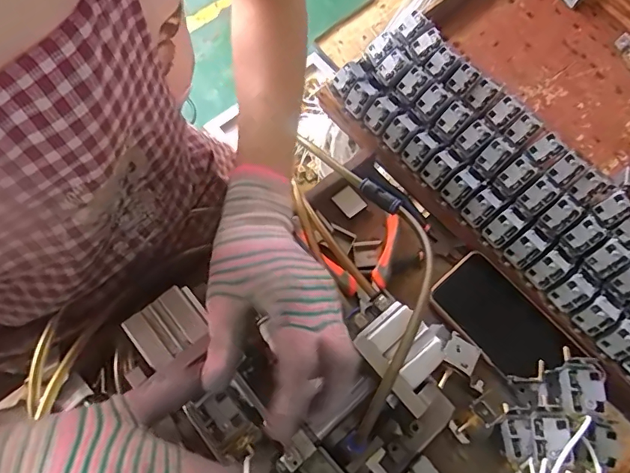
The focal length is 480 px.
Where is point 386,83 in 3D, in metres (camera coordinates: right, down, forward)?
(0.078, -0.165, 0.509)

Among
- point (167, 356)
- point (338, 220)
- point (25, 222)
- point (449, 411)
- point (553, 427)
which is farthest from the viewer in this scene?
point (338, 220)

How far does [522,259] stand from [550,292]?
0.039 metres

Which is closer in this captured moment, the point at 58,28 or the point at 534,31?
the point at 58,28

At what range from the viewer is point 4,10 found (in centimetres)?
19.7

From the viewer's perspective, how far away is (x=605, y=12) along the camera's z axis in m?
0.645

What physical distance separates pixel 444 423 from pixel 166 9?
0.393 metres

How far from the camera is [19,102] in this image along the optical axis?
227 millimetres

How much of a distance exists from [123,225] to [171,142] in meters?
0.070

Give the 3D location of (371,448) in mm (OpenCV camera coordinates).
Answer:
(45, 166, 374)

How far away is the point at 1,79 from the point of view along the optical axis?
21.5 cm

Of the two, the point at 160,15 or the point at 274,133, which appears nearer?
the point at 160,15

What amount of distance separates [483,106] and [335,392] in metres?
0.355

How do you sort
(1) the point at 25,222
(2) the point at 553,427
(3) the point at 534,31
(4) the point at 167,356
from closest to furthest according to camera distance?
1. (1) the point at 25,222
2. (2) the point at 553,427
3. (4) the point at 167,356
4. (3) the point at 534,31

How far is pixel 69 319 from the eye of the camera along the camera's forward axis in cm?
40.2

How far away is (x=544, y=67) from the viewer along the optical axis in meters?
0.586

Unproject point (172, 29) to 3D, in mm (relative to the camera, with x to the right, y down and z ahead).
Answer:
(-98, -143, 330)

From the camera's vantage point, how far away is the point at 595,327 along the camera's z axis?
0.426m

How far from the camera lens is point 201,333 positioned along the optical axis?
38.4cm

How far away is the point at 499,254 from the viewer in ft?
1.523

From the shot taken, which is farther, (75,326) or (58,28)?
(75,326)

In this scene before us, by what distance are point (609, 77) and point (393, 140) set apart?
333 mm

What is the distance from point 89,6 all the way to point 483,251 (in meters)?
0.393
